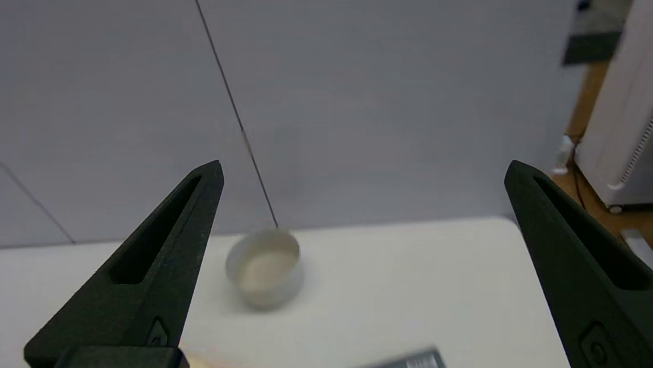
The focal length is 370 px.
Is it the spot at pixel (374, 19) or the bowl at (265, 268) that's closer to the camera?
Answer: spot at pixel (374, 19)
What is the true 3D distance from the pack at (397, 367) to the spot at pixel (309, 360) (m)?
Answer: 0.114
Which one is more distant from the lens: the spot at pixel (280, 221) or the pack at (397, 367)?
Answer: spot at pixel (280, 221)
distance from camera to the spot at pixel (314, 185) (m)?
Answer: 0.574
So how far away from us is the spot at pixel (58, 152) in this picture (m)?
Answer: 0.547
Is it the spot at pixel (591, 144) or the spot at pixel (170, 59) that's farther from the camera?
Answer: spot at pixel (591, 144)
